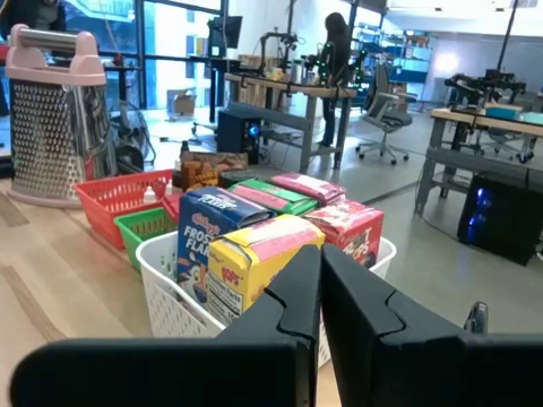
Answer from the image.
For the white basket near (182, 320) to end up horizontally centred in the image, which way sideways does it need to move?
right
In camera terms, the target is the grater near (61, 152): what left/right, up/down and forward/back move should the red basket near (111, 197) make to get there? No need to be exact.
left 0.09 m; up 0.07 m; forward 0.03 m
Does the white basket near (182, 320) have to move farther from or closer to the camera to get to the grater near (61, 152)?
farther
